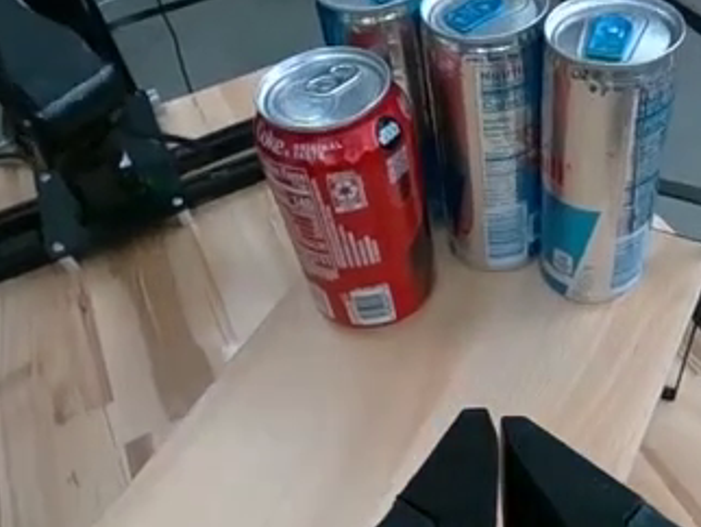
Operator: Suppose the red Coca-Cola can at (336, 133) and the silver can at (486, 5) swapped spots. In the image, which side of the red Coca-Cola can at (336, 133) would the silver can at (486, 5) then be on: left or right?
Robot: left
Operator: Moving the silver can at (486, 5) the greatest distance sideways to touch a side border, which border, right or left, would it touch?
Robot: left
